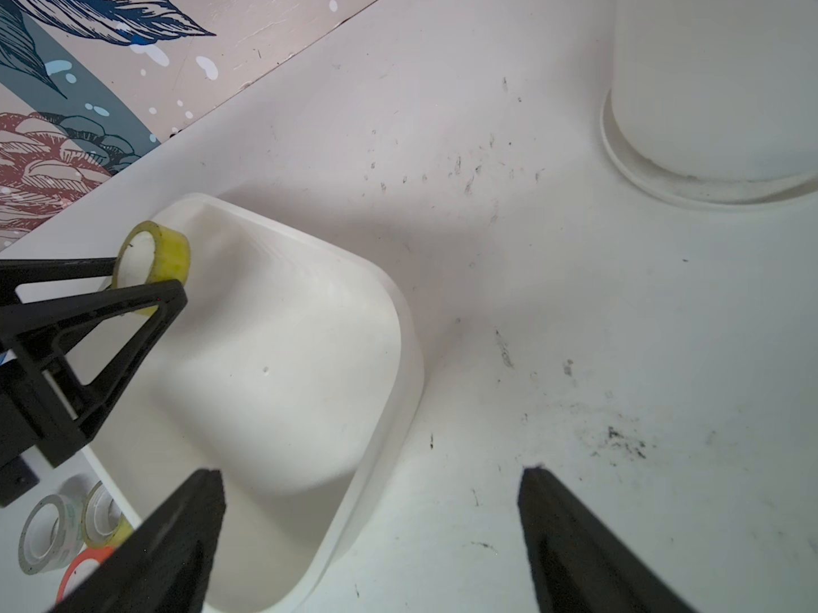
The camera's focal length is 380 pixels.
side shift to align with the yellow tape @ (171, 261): 4.4 in to the left
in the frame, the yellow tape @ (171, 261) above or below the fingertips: above
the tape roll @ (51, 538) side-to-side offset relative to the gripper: 9.4 in to the left
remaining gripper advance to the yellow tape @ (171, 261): 5.1 in
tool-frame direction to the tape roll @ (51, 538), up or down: down
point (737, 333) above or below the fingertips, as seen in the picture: above
